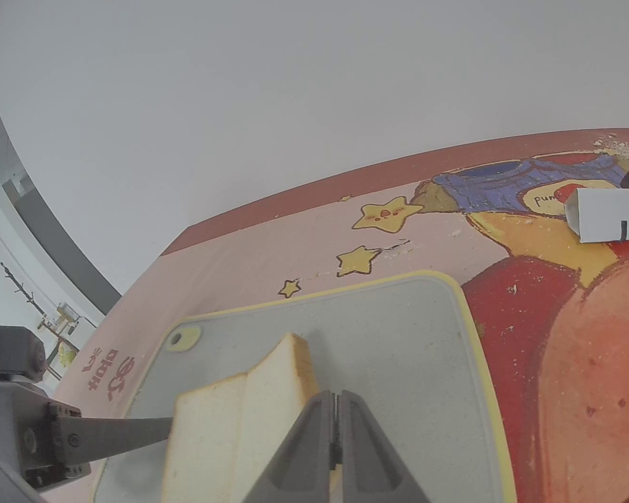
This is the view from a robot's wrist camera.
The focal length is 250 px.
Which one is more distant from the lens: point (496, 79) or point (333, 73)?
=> Point (333, 73).
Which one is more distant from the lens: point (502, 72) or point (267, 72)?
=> Point (267, 72).
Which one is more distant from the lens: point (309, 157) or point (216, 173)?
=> Point (216, 173).
